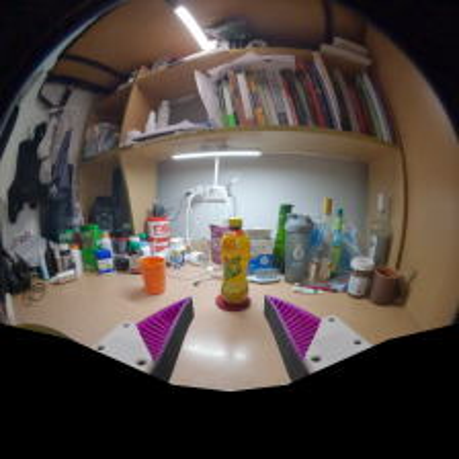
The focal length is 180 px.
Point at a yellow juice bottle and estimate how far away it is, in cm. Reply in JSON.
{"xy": [234, 242], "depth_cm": 37.8}
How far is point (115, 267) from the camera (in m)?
0.572
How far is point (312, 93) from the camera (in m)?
0.377
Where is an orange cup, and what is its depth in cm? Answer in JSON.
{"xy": [154, 269], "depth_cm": 43.2}
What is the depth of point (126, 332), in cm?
7.5
